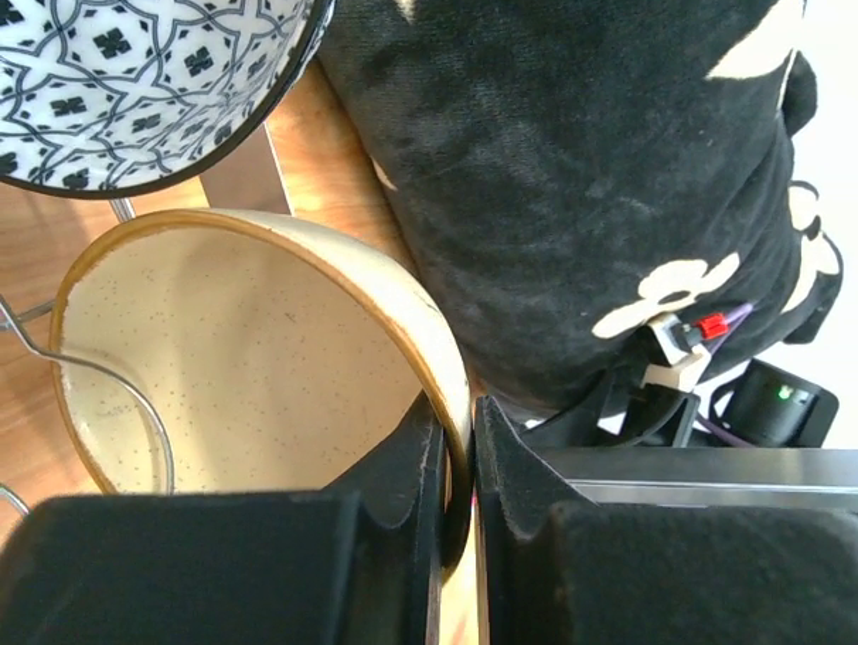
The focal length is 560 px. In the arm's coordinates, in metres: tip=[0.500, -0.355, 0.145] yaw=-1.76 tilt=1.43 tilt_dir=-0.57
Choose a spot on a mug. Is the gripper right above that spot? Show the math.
Mug: at (281, 345)
Going straight down, the gripper lands at: (357, 405)
Error right in the image ≈ -0.015 m
Error up in the image ≈ 0.015 m
Image right, in the arm's axes = (cos(yaw), sin(yaw)) = (cos(-1.76), sin(-1.76)) = (-0.188, -0.982)
Image up, in the arm's axes = (-sin(yaw), cos(yaw)) = (0.982, -0.188)
Move = error right × image right + error up × image up = -0.015 × (-0.188, -0.982) + 0.015 × (0.982, -0.188) = (0.018, 0.012) m
Target = tip + move = (0.500, -0.355) + (0.018, 0.012) = (0.518, -0.343) m
Distance to move = √(0.018² + 0.012²) = 0.022 m
Lined up (within 0.02 m)? 0.022 ≥ 0.02, so no
